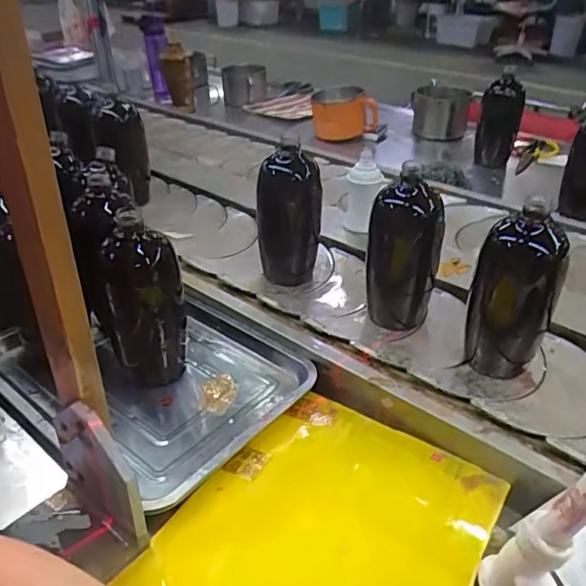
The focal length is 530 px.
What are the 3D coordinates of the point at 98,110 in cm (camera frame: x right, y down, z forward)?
(-32.2, -30.2, 88.6)

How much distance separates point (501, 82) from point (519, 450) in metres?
0.925

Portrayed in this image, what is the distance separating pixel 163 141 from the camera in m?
1.244

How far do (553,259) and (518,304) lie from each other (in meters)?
0.063

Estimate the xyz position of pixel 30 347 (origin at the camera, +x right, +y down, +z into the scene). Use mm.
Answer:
(-311, 64, 634)

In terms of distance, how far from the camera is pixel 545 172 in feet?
4.107

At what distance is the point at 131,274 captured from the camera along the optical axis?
1.818 ft

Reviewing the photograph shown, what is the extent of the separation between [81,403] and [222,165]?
33.31 inches

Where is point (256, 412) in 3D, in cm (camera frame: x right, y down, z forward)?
(-4.0, 12.8, 57.6)

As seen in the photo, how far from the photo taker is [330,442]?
54.5cm

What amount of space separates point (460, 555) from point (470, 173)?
0.919 metres

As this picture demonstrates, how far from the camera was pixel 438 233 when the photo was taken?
62.6 centimetres

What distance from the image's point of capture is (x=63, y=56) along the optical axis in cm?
188.1

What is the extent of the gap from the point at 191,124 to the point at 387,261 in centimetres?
93.6

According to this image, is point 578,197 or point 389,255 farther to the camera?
point 578,197

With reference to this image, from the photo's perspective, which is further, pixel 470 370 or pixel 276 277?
pixel 276 277

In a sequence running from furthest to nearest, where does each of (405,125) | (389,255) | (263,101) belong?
(263,101) > (405,125) > (389,255)

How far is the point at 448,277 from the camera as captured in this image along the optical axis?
0.758 m

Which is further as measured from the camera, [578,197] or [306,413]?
[578,197]

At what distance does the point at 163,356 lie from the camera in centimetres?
63.3

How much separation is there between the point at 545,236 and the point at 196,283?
0.452 m

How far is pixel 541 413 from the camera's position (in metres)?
0.559

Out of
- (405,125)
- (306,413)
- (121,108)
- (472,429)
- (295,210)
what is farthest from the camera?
(405,125)
